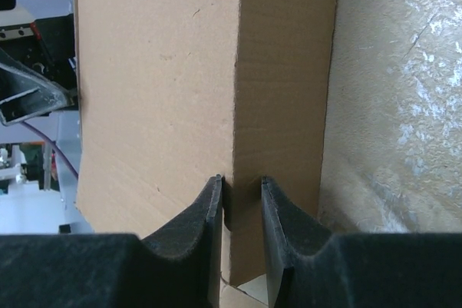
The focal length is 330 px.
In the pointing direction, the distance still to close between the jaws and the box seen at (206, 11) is 56 mm.
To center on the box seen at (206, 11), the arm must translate left.
